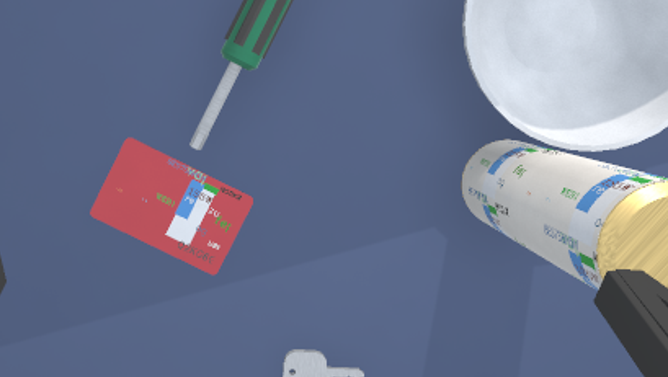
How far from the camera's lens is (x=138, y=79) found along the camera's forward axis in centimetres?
31.4

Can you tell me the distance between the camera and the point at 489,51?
1.123 ft

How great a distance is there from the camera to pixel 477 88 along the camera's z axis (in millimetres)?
354

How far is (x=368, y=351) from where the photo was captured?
0.377 meters

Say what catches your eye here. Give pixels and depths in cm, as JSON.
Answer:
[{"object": "bowl", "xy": [595, 18], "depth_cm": 35.4}, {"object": "can", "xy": [603, 217], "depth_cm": 24.0}, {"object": "card", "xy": [172, 206], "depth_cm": 33.4}, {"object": "screwdriver", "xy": [249, 39], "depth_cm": 29.9}]
